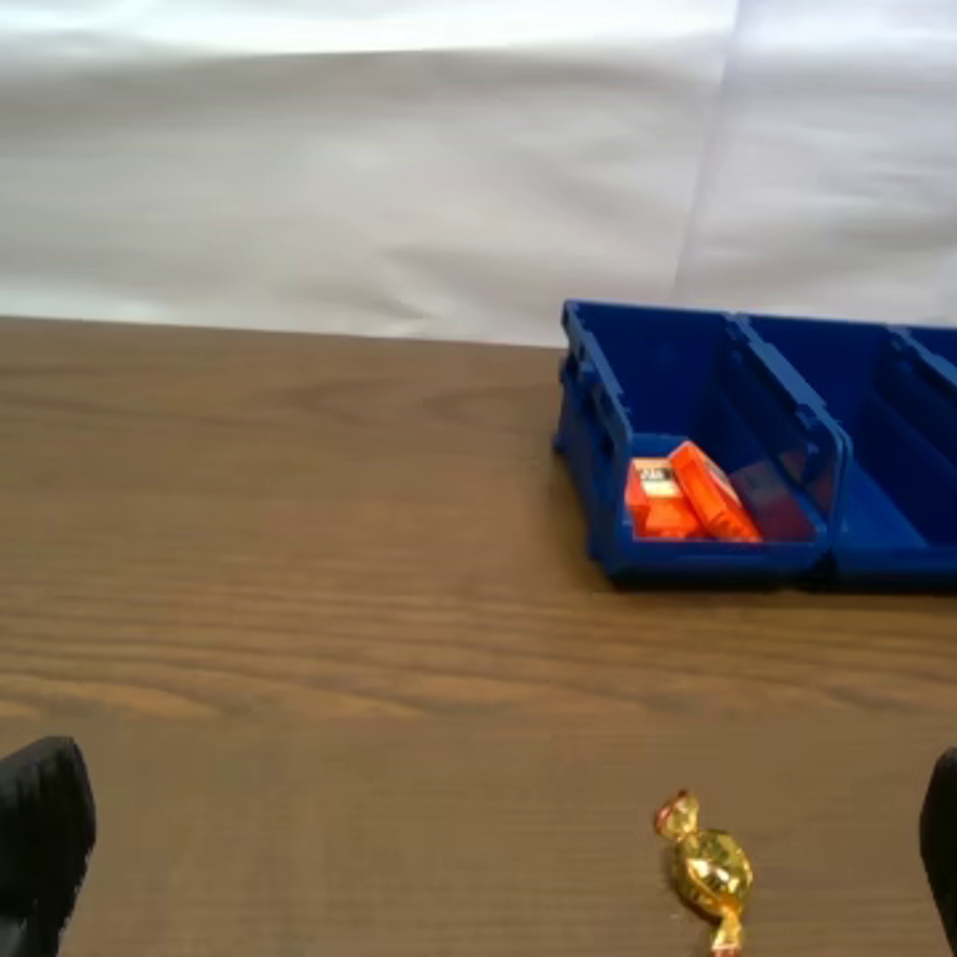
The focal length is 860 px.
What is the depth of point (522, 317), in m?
0.60
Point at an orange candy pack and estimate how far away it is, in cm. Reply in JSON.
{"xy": [705, 487], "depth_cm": 42.5}
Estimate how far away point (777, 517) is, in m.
0.40
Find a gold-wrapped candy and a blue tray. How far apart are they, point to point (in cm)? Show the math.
Gold-wrapped candy: at (705, 854), depth ≈ 27.2 cm
Blue tray: at (937, 453), depth ≈ 44.9 cm
Gap in the image plane ≈ 21.3 cm
Depth gap = 44.9 - 27.2 = 17.7 cm
Total distance = √(gap in the image plane² + depth gap²) = √(21.3² + 17.7²) = 27.7 cm
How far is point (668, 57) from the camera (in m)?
0.52
